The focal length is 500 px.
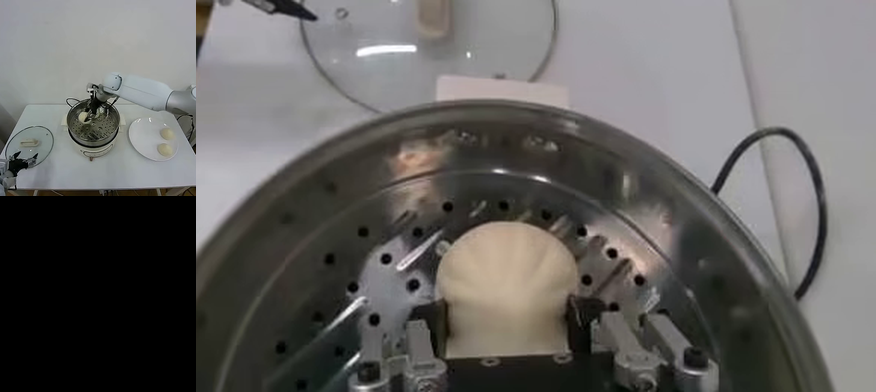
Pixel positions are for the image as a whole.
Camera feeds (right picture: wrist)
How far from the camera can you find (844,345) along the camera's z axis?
0.447 meters

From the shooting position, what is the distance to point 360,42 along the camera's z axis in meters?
0.511

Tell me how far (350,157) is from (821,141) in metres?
0.426

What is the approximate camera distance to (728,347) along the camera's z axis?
0.893 feet

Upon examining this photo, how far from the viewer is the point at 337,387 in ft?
0.852

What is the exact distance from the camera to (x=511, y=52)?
535 mm

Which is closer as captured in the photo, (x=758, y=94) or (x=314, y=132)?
(x=314, y=132)

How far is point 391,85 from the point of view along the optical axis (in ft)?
1.625

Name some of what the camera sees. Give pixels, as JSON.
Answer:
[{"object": "baozi", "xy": [508, 287]}]

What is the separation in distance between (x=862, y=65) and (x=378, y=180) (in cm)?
41.0

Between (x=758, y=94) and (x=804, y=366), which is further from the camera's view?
(x=758, y=94)

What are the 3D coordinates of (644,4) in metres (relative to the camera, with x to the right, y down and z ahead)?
(0.125, -0.224, 0.602)

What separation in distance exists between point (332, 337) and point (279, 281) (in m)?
0.042

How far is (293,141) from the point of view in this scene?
46.2 cm

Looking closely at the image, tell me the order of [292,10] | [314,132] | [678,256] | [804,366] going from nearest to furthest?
1. [804,366]
2. [678,256]
3. [292,10]
4. [314,132]

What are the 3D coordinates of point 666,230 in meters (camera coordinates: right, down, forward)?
(0.070, 0.019, 0.279)

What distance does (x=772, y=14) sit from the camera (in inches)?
21.80

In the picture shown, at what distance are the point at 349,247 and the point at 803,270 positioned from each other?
0.425 m
